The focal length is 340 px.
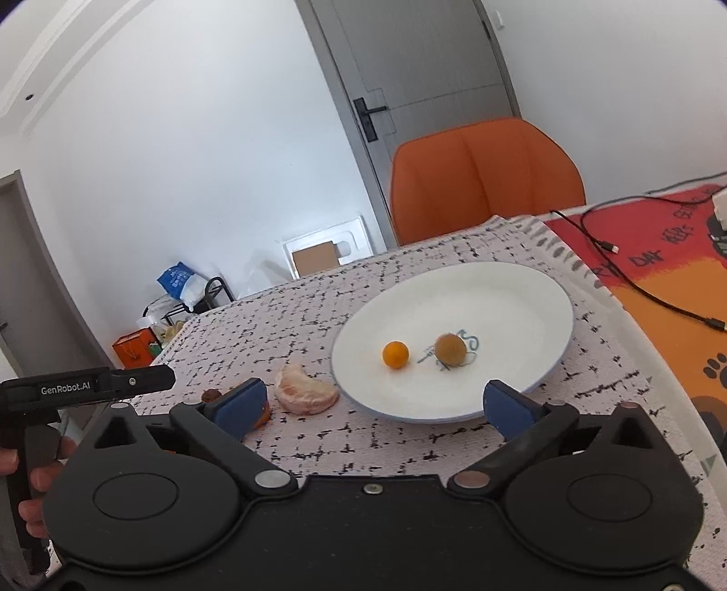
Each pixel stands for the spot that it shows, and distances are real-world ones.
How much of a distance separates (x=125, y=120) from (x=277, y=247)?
135.6cm

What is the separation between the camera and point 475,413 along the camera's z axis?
7.32 inches

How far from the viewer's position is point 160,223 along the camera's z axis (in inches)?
71.07

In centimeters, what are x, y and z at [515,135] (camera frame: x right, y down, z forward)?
(35.1, -41.0, 72.0)

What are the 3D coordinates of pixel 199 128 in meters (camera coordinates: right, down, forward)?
(-0.975, -0.958, 1.540)

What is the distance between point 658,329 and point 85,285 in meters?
3.16

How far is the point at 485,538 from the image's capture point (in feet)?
0.13

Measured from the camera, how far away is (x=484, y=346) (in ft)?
0.93

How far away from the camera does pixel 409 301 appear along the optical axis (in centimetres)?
35.4

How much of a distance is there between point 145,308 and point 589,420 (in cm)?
265.0

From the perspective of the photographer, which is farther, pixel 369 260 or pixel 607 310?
pixel 369 260

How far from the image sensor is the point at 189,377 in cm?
41.7

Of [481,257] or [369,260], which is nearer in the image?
[481,257]

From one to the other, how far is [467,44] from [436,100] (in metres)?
0.36

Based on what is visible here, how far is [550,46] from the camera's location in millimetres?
856

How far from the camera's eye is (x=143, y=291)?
2021 millimetres

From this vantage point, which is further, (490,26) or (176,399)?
(490,26)

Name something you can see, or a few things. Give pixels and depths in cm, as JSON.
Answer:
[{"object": "white plate", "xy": [522, 291], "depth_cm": 29.6}, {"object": "red mat", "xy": [658, 254], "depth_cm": 30.4}]
